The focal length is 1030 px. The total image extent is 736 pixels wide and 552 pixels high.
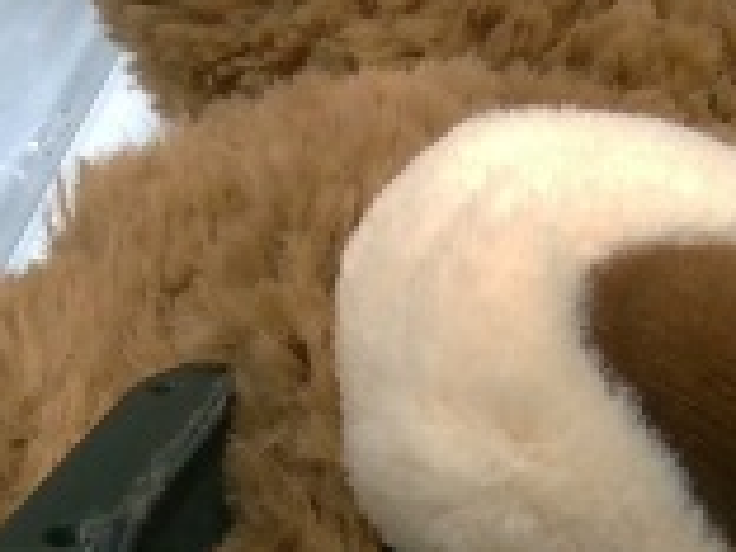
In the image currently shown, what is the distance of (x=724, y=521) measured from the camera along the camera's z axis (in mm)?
73

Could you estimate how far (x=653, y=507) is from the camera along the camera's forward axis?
0.242 feet

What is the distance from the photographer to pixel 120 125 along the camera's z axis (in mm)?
269

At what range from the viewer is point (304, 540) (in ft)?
0.284

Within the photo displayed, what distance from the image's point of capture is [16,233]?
10.09 inches

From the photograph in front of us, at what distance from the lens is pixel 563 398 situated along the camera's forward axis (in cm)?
7.6

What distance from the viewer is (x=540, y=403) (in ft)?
0.251
